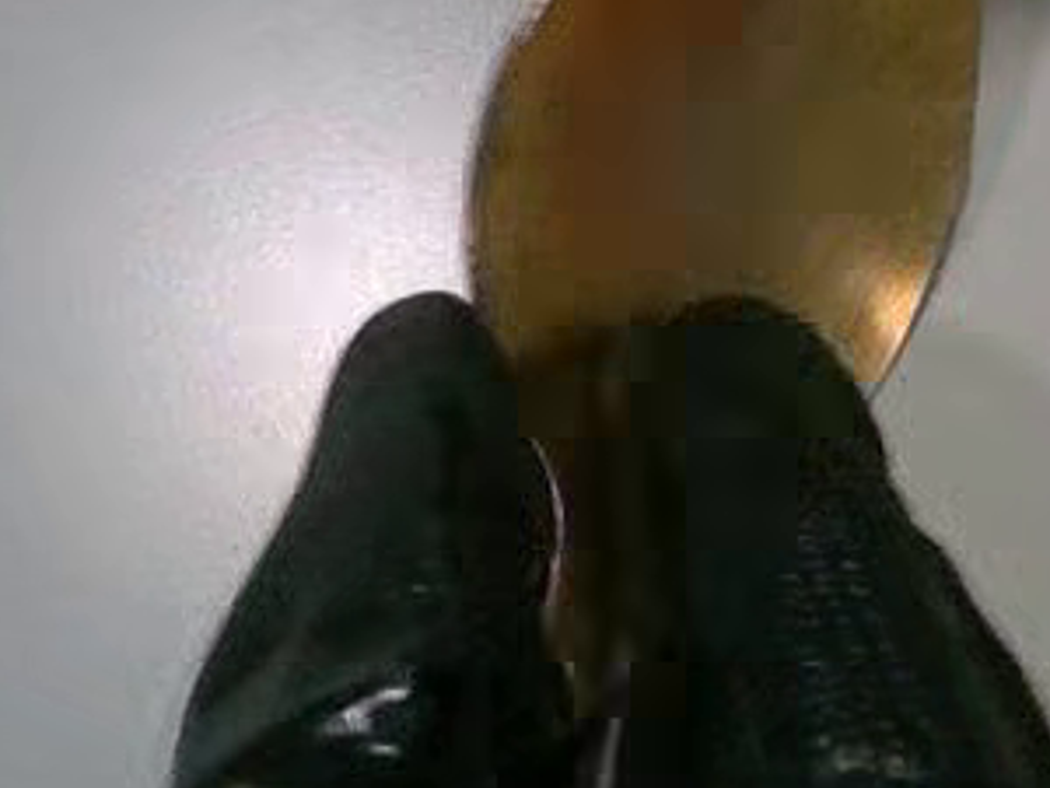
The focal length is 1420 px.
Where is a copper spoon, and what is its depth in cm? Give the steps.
Position in the image: (747, 96)
Opposite edges: (529, 28), (889, 366)
Apparent span = sqrt((889 - 529)^2 + (366 - 28)^2) = 494 px
Physical span ≈ 4.1 cm
Distance = focal length * physical span / apparent span = 1420 * 4.1 / 494 = 11.8 cm
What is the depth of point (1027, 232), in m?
0.122
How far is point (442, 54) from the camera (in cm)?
13.5
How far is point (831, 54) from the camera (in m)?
0.118
